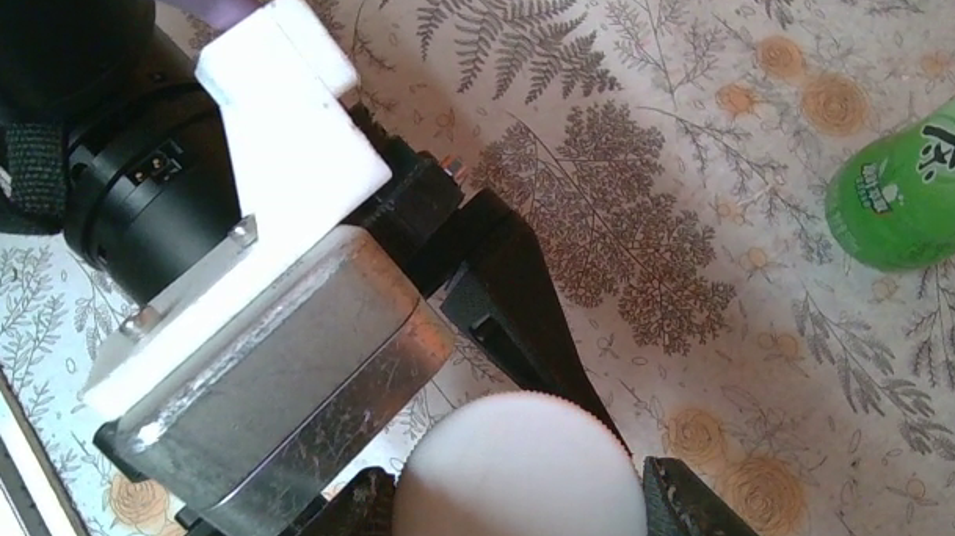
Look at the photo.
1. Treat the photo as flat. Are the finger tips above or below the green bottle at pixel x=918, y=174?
below
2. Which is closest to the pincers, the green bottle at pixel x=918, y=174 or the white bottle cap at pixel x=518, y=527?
white bottle cap
